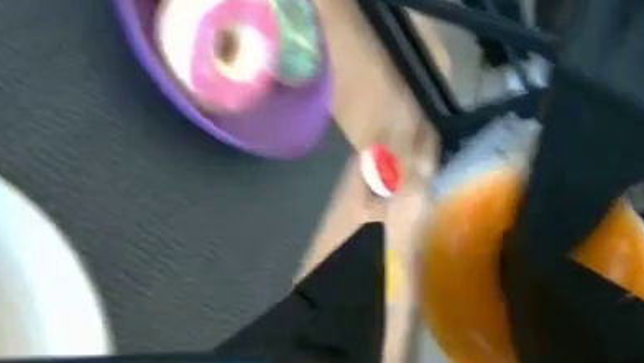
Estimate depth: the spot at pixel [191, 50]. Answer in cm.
31.4

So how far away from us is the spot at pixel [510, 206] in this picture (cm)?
11.4

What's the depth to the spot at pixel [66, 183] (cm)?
29.6

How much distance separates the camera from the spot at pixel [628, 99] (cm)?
10.8

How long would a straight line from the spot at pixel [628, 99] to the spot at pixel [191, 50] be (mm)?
256

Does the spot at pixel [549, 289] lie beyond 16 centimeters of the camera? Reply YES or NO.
NO

